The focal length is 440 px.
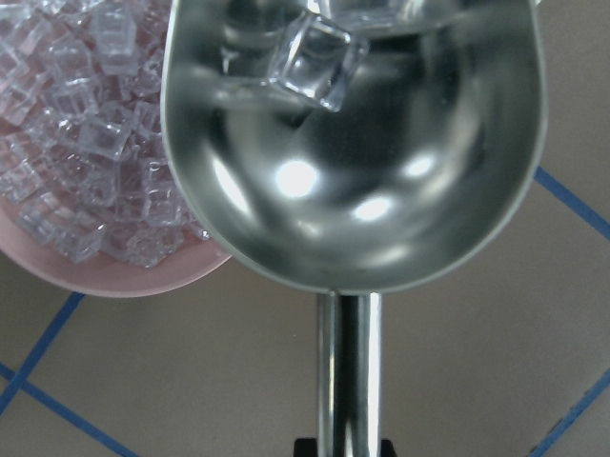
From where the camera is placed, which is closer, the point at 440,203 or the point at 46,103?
the point at 440,203

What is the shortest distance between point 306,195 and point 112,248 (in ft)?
0.646

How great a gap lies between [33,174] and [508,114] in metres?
0.276

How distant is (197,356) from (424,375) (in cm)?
19.0

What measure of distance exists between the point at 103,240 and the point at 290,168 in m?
0.194

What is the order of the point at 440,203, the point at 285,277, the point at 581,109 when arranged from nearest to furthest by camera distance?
1. the point at 285,277
2. the point at 440,203
3. the point at 581,109

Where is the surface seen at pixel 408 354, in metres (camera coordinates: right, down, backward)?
(0.085, 0.106, -0.367)

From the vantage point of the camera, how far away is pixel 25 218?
0.274 meters

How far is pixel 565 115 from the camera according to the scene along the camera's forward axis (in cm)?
33.6

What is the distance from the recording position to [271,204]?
5.33 inches

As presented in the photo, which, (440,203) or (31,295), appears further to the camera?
(31,295)

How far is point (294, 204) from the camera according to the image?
0.451ft

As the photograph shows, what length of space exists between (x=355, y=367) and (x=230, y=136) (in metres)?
0.077

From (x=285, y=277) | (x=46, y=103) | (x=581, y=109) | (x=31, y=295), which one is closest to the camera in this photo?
(x=285, y=277)

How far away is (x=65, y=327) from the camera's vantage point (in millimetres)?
363

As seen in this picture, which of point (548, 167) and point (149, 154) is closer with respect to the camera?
point (149, 154)

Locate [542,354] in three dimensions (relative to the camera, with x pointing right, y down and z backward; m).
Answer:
(0.197, 0.106, -0.366)

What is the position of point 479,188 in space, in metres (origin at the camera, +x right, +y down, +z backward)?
(0.053, -0.012, -0.134)

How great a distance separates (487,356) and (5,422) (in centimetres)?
41.4

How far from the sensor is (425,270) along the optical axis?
121 mm

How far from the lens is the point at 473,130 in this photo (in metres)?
0.139

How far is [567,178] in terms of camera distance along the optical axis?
0.344 metres

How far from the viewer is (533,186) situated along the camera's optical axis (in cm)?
34.5
